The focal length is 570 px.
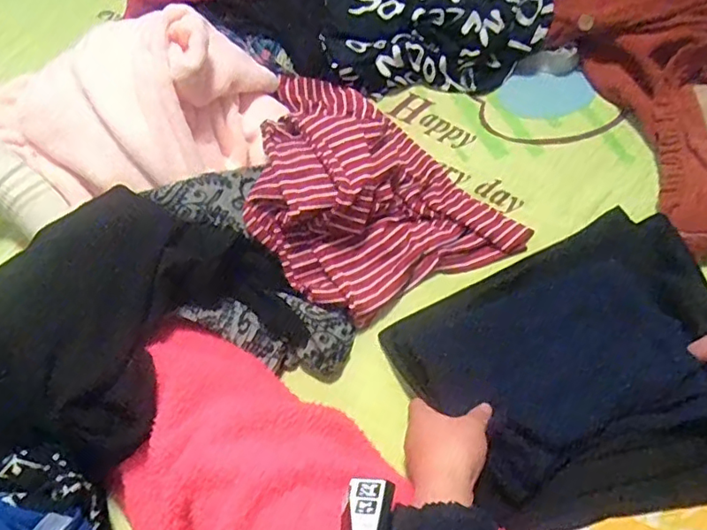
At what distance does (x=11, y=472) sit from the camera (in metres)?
0.471

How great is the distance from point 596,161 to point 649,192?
2.70 inches

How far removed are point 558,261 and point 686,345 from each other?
140mm

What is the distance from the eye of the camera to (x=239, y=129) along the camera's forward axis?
0.645 metres

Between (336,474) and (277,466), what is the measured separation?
0.146ft

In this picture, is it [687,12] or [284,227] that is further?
[687,12]

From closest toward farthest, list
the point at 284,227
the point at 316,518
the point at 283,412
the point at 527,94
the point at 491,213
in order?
the point at 316,518, the point at 283,412, the point at 284,227, the point at 491,213, the point at 527,94

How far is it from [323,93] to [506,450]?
1.526ft

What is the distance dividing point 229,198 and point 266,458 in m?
0.280

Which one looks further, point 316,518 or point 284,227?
point 284,227

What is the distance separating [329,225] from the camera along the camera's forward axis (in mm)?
586

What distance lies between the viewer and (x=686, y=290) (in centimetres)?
55.1

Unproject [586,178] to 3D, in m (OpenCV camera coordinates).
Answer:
(0.270, -0.100, 0.661)

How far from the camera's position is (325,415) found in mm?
475

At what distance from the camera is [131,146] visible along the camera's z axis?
57.8cm

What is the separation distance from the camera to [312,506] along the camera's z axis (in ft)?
1.318

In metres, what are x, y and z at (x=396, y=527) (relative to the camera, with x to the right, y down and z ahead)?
(0.026, 0.158, 0.343)

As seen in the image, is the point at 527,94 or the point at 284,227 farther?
the point at 527,94

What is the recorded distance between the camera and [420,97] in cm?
73.8

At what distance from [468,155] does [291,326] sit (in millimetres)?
298

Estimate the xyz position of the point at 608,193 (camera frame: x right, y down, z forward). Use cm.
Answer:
(29.3, -8.3, 65.3)

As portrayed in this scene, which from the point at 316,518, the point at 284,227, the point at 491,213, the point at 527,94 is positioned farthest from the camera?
the point at 527,94

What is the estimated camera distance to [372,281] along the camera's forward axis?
1.940 ft
